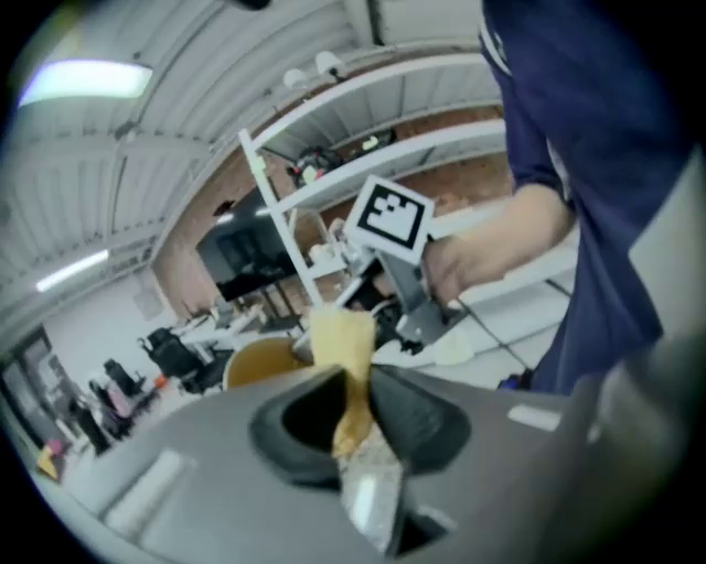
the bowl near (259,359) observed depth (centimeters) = 12.0
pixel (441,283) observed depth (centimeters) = 15.5
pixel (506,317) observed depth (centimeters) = 99.1
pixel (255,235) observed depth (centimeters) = 109.6
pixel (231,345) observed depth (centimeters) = 232.4
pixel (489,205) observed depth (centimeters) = 109.6
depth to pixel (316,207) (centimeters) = 124.0
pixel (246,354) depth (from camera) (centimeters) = 11.4
